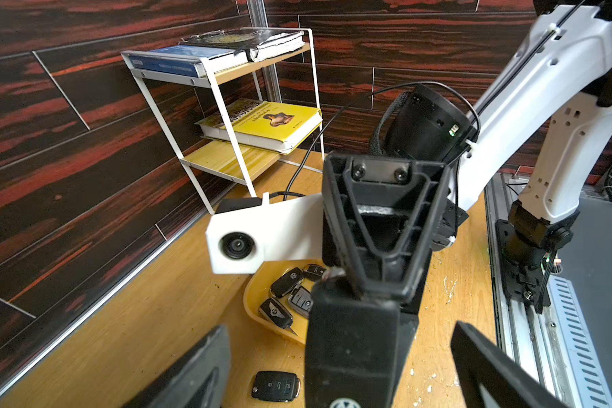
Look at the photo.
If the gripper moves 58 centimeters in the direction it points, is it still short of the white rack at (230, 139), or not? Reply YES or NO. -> NO
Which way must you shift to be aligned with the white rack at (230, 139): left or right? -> left
